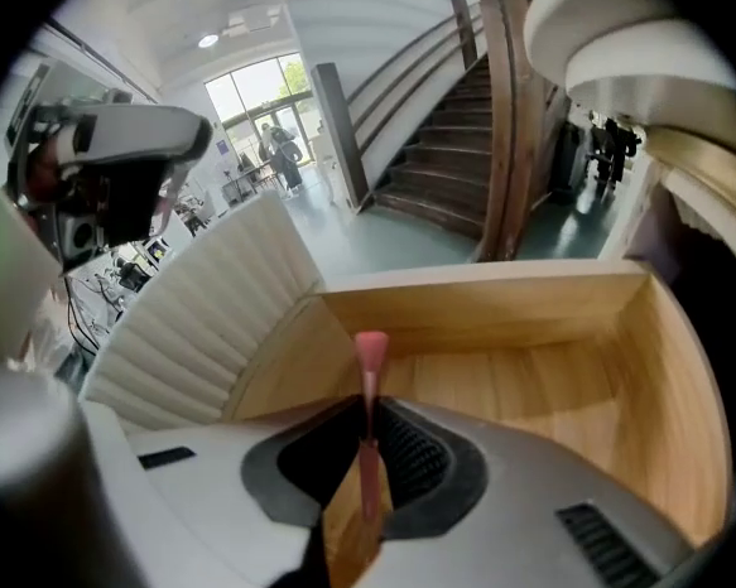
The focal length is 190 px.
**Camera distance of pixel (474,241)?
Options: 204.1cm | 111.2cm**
111.2cm

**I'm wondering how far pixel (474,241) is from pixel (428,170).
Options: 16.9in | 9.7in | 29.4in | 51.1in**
29.4in

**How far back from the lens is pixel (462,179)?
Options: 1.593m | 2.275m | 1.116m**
1.116m

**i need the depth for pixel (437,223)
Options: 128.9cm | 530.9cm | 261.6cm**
128.9cm

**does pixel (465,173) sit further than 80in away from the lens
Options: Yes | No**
No

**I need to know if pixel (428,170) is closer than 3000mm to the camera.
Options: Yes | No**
Yes

